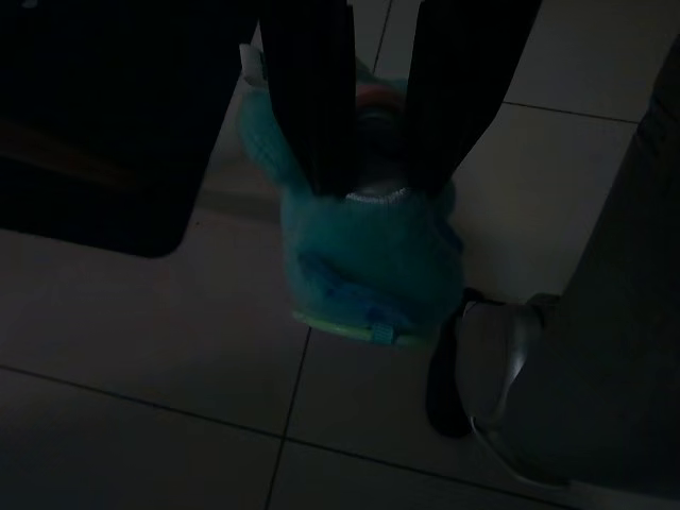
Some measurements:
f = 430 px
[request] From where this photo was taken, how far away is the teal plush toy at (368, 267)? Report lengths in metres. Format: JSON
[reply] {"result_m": 0.098}
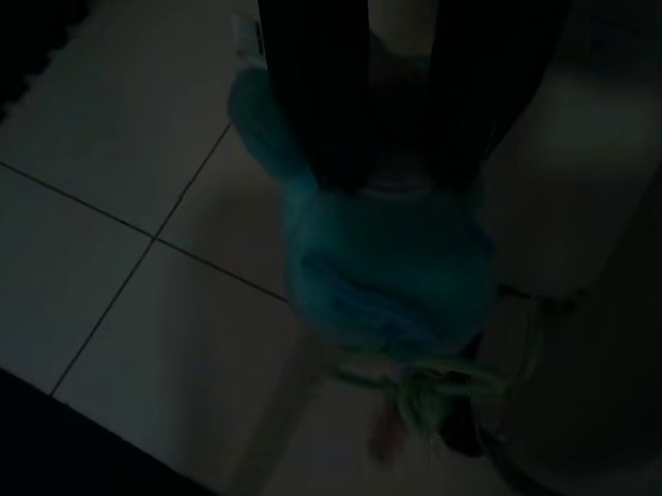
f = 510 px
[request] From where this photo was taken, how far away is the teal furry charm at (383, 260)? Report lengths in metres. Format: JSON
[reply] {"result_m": 0.093}
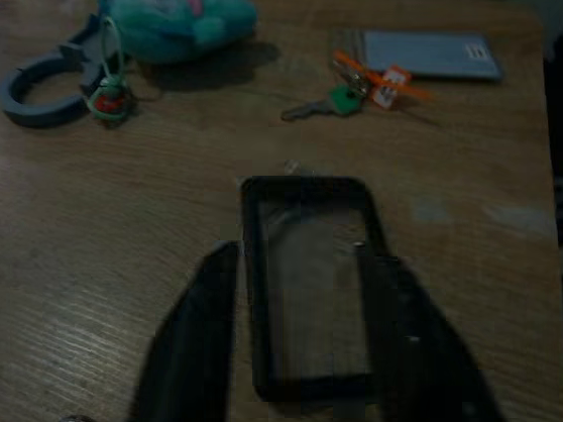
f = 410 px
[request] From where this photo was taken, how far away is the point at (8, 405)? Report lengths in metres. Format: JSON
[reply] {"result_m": 0.168}
